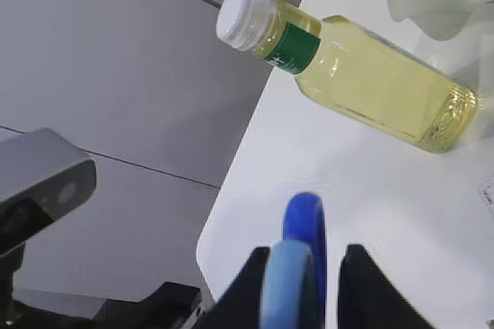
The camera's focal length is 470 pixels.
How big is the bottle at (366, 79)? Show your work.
True size ≈ 20.8 cm
Opposite edges: (223, 3), (462, 130)
Size in the image = √((462 - 223)² + (130 - 3)²) = 271 px
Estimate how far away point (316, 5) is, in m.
0.68
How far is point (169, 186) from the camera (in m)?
1.10
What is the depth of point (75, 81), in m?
0.91
